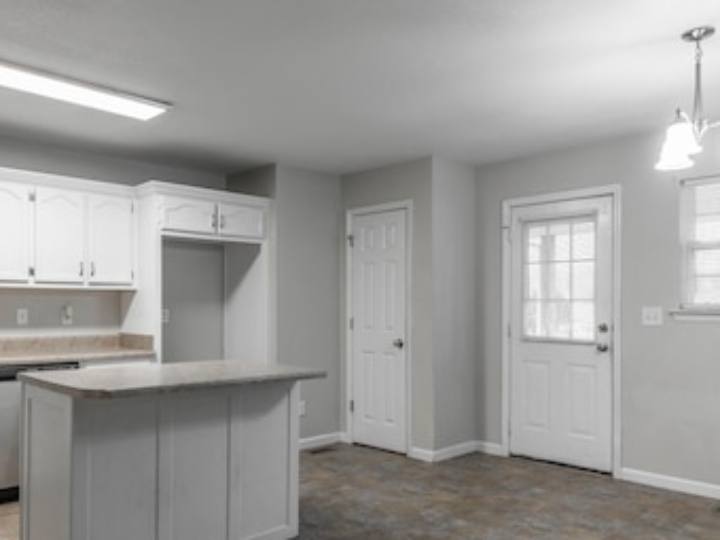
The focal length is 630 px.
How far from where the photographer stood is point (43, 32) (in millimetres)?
2825

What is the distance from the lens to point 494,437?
17.9 ft

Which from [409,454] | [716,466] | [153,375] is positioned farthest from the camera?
[409,454]

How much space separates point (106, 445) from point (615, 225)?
3.88m

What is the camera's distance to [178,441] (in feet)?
9.31

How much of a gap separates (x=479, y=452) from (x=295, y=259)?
2.32m

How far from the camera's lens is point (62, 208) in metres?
4.51

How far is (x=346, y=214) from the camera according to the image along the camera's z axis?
5.91 m

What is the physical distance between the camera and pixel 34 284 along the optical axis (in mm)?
4340

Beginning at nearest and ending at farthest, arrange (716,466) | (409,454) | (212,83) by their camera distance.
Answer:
(212,83), (716,466), (409,454)

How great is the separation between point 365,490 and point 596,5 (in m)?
3.15

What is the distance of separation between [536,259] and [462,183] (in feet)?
2.95

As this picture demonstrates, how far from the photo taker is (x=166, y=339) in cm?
538

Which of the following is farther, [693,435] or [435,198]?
[435,198]

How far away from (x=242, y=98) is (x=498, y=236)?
2664 millimetres

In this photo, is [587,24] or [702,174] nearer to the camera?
[587,24]

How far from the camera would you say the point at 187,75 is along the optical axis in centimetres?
341

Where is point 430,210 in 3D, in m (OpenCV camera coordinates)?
(0.56, -0.47, 5.25)

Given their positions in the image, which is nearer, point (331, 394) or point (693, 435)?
point (693, 435)

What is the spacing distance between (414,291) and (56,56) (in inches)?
126

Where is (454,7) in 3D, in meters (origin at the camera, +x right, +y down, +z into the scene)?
(0.38, -1.08, 2.74)

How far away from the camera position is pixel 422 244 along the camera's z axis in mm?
5288

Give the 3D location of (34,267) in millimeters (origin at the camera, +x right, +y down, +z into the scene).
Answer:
(-2315, -13, 4347)
